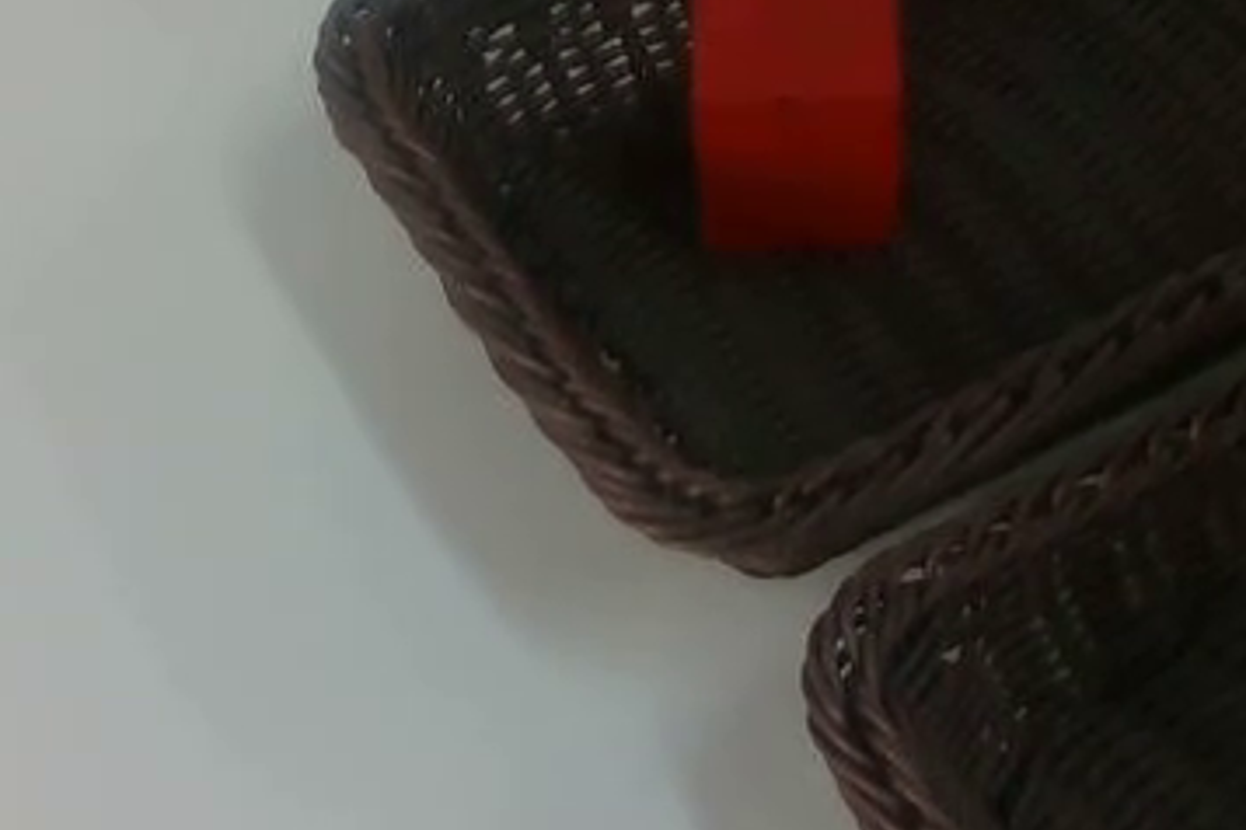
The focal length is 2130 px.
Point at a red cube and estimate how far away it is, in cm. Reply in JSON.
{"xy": [794, 40], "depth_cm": 50.1}
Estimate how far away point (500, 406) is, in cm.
53.4
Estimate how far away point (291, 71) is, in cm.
59.6
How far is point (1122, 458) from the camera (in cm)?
44.7
